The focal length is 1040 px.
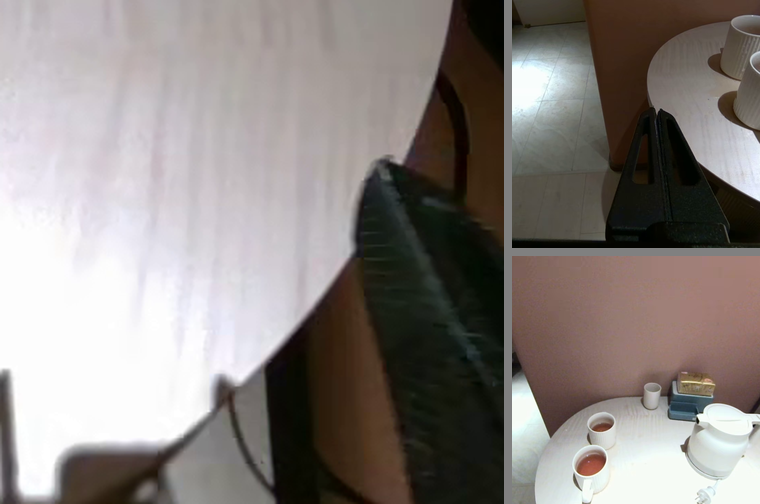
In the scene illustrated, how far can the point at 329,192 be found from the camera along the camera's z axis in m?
0.35

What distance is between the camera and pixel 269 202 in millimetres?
343

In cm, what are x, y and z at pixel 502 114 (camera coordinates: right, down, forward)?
(16.5, -9.3, 74.1)

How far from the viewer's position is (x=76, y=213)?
330 millimetres

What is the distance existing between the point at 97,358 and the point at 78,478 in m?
0.04

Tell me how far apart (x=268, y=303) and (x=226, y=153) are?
52 mm

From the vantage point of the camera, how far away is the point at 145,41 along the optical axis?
1.163 ft

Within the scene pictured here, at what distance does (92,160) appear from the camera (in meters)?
0.34

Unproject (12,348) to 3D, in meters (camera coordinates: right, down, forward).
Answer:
(-0.075, 0.030, 0.314)

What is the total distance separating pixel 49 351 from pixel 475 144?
477 millimetres

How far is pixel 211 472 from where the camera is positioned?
0.73 m

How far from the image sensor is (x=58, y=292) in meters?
0.32

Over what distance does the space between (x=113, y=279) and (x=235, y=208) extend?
46 mm

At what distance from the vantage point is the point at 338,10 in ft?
1.22

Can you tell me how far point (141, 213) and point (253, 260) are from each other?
0.04m

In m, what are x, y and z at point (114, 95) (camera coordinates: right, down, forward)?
(-0.047, -0.053, 0.346)

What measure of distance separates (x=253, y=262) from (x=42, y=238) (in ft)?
0.22

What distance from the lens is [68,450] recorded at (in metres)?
0.31
